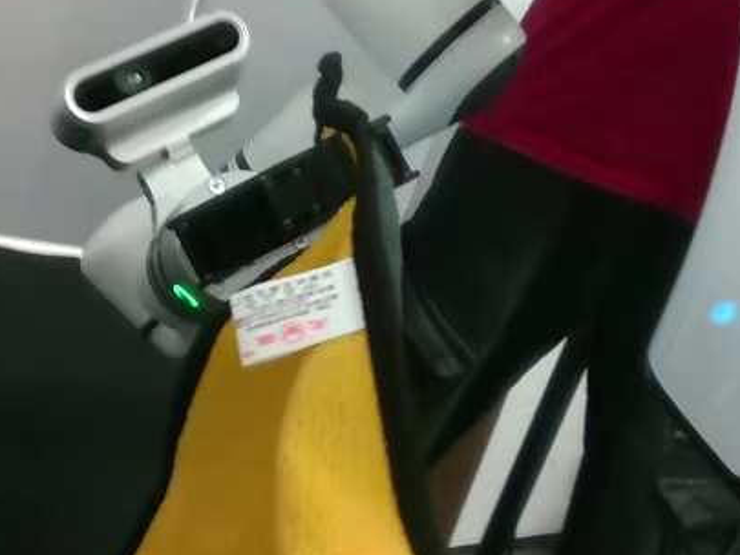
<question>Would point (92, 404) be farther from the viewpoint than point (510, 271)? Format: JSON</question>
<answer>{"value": false}</answer>
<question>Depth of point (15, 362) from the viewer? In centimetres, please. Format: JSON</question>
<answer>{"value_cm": 79.6}</answer>
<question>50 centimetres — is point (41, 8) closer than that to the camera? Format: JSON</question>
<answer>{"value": false}</answer>
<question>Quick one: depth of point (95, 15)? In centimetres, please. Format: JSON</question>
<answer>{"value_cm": 85.9}</answer>
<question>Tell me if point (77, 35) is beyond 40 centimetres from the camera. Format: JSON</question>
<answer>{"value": true}</answer>
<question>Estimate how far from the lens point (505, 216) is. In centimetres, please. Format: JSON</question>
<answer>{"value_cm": 89.7}</answer>
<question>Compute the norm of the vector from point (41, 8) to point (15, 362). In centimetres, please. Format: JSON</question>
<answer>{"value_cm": 26.8}</answer>
